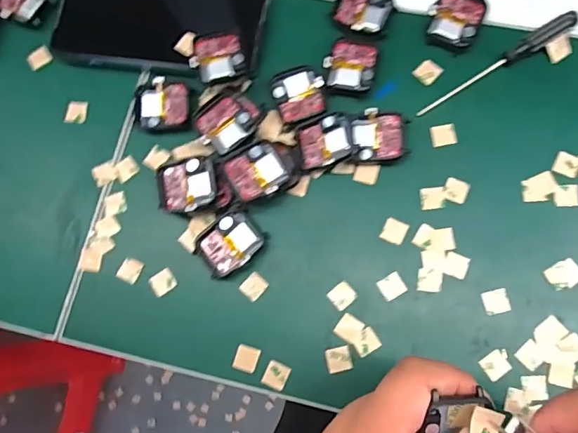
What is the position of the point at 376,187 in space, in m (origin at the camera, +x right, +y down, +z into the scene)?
(0.064, -0.021, 0.334)

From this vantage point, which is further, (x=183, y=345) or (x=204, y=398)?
(x=204, y=398)

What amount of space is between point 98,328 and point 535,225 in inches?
12.46

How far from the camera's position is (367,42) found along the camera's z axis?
351 millimetres

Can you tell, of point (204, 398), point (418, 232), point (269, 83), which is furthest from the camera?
point (204, 398)

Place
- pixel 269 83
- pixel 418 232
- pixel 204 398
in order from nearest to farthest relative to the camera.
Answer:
pixel 418 232, pixel 269 83, pixel 204 398

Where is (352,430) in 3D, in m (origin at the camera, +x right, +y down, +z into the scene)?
(0.030, 0.099, 0.210)

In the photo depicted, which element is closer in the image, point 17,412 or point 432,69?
point 432,69

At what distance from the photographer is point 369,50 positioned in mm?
350

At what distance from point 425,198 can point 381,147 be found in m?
0.048

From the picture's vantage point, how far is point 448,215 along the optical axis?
0.318 m

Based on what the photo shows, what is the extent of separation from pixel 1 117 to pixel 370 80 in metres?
0.286

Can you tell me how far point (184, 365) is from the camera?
333 mm

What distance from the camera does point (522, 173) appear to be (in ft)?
1.028

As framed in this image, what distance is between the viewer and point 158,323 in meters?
0.342

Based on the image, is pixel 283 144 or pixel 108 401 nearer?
pixel 283 144

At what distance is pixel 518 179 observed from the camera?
1.026 ft

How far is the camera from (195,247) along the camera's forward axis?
34.2 cm

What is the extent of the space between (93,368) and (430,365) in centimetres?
90.8

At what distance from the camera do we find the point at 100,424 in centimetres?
103.4

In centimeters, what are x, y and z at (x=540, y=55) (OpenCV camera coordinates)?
(18.5, -11.8, 32.8)

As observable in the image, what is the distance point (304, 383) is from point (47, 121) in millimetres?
279

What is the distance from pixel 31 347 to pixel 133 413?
1.008 feet
